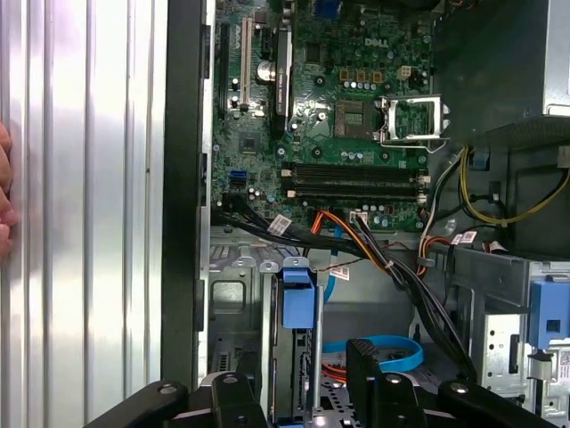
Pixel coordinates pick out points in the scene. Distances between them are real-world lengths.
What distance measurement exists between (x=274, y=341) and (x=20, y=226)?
0.300m

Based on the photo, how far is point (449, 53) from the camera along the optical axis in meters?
0.370

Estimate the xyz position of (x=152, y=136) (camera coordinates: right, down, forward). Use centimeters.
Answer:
(-13.7, -8.6, 37.2)

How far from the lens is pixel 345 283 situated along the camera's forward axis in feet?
1.326

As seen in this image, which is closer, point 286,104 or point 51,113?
point 286,104

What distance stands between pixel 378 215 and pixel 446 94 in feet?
0.476

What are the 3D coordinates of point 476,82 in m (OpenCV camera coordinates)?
(0.180, -0.126, 0.326)

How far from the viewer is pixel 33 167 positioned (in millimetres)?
359

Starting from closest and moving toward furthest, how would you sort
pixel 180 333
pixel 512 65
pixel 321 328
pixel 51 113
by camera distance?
pixel 180 333 < pixel 321 328 < pixel 512 65 < pixel 51 113

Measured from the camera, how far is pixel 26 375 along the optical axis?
1.193 ft

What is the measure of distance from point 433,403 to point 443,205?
33.3cm

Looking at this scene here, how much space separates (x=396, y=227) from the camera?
391 mm

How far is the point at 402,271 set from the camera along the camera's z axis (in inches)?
13.08

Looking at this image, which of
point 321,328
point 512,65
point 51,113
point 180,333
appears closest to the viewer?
point 180,333

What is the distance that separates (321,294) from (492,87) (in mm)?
234

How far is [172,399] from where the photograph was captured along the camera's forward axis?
10.0 centimetres

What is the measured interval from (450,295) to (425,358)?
0.086 m

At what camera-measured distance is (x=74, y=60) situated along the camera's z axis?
1.182 feet

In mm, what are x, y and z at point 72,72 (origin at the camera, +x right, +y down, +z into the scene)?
(-217, -150, 361)

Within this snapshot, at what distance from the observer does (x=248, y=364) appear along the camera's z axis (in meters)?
0.127

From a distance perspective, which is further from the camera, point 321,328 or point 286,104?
point 286,104

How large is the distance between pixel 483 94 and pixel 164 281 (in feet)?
1.018

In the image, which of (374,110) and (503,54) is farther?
(374,110)
